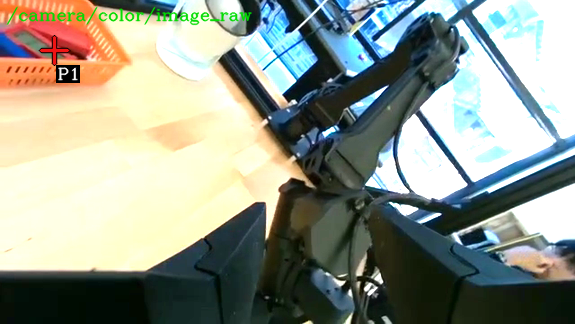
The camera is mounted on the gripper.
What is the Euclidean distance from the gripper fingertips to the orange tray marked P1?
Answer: 41.5 cm
